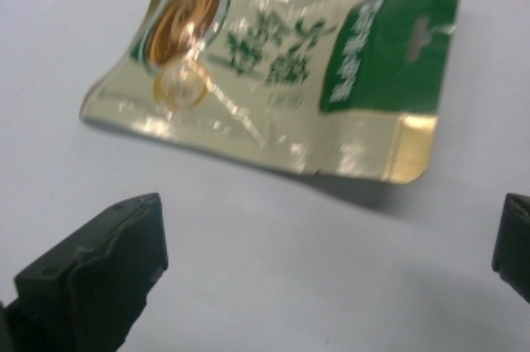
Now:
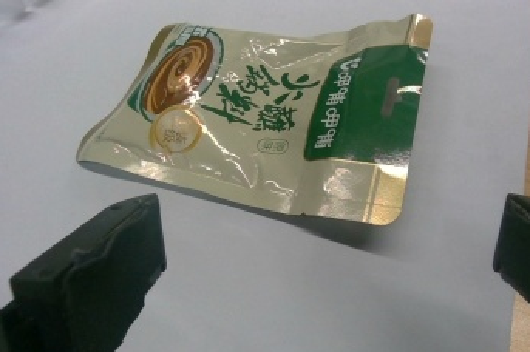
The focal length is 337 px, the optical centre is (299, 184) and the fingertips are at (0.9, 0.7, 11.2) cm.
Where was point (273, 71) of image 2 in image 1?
[286, 16]
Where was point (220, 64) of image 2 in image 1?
[227, 8]
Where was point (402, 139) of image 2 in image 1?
[429, 87]
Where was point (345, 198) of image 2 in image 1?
[364, 154]
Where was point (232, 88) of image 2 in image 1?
[242, 36]
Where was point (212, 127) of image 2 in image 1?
[220, 79]
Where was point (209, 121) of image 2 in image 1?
[217, 73]
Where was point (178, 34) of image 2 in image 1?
out of view
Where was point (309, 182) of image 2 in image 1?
[325, 139]
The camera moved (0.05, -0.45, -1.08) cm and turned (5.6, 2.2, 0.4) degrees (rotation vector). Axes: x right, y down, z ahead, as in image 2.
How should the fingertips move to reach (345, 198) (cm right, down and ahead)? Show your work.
Match in image 1: (364, 154)
Lens distortion: small
Without the rotation = (364, 154) rotated by (-5.6, -2.2, -0.4) degrees = (350, 187)
Shift in y = 187 - 198 = -11 px
Pixels from centre = 187 - 184 = 3 px
Depth = (focal length × move down - pixels from centre × move ahead) / shift = (337 × (-0.45) - 3 × (-1.08)) / (-11) = (-151.65 - (-3.24)) / (-11) = -148.41 / (-11) = 13.5 cm
Right of the camera = (x - centre x) × depth / focal length = (345 - 299) × 13.5 / 337 = 1.8 cm
Down from the camera = (y - centre y) × depth / focal length = (198 - 184) × 13.5 / 337 = 0.6 cm
Offset = (right, down, depth) - fingertips = (1.8, 0.6, 13.5) - (0.9, 0.7, 11.2) = (0.9, -0.1, 2.3) cm
Between the fingers? no
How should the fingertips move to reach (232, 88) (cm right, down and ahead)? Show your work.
Match in image 1: (242, 36)
Lens distortion: small
Without the rotation = (242, 36) rotated by (-5.6, -2.2, -0.4) degrees = (230, 73)
Shift in y = 73 - 88 = -15 px
Pixels from centre = 73 - 184 = -111 px
Depth = (focal length × move down - pixels from centre × move ahead) / shift = (337 × (-0.45) - (-111) × (-1.08)) / (-15) = (-151.65 - 119.88) / (-15) = -271.53 / (-15) = 18.1 cm
Right of the camera = (x - centre x) × depth / focal length = (232 - 299) × 18.1 / 337 = -3.6 cm
Down from the camera = (y - centre y) × depth / focal length = (88 - 184) × 18.1 / 337 = -5.2 cm
Offset = (right, down, depth) - fingertips = (-3.6, -5.2, 18.1) - (0.9, 0.7, 11.2) = (-4.5, -5.9, 6.9) cm
Between the fingers? no
